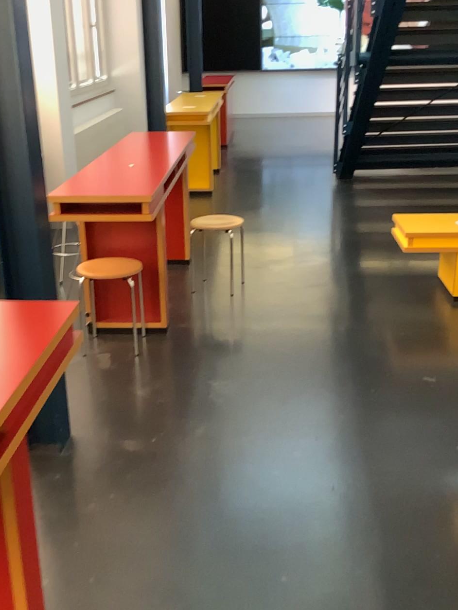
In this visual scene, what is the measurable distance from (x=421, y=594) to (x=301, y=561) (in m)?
0.38

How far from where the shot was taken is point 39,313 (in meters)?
2.08

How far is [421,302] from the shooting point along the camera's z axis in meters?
4.75

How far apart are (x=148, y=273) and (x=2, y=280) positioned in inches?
56.0

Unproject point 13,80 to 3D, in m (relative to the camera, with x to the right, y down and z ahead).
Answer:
(-0.76, -0.79, 2.73)

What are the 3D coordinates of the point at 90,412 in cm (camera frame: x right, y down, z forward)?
(-62, 48, 348)

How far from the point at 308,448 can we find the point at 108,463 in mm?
809

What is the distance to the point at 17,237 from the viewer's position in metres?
2.88

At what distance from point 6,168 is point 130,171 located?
134 centimetres

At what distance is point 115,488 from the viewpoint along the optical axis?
289 centimetres

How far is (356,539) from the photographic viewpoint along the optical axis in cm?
258

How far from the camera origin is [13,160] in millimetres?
2791

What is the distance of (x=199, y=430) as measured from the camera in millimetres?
3316

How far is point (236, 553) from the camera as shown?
2.51 m

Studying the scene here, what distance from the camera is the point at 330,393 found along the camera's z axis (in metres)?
3.61

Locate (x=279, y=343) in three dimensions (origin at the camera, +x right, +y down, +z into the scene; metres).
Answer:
(0.27, 0.21, 4.20)
